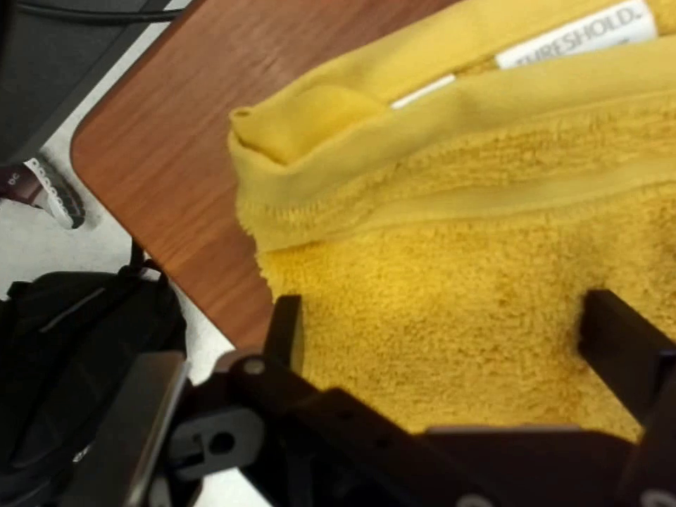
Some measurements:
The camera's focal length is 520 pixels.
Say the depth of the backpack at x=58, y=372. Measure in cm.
80.5 cm.
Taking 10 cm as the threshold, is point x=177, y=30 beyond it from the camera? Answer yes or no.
Yes.
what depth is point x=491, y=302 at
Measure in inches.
6.2 in.
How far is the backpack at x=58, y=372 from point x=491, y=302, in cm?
82.0 cm.
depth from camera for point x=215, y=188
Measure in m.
0.188 m.
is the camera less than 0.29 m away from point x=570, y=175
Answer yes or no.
Yes.
